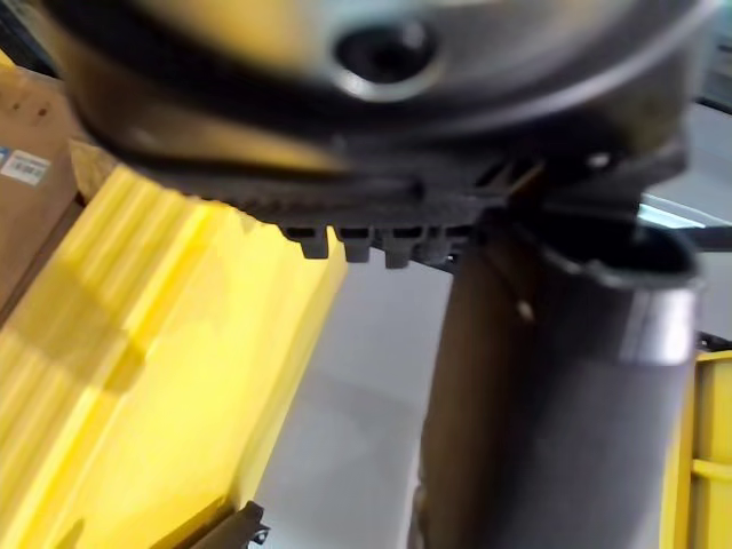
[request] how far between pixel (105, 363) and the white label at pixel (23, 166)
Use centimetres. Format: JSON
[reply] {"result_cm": 35.0}
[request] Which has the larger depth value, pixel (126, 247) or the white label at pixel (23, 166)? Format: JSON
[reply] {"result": "white label at pixel (23, 166)"}
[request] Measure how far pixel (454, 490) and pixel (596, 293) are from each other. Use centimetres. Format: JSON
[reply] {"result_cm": 4.6}
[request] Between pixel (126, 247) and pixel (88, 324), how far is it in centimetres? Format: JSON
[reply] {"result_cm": 3.4}
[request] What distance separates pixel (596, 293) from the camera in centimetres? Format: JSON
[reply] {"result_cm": 4.7}
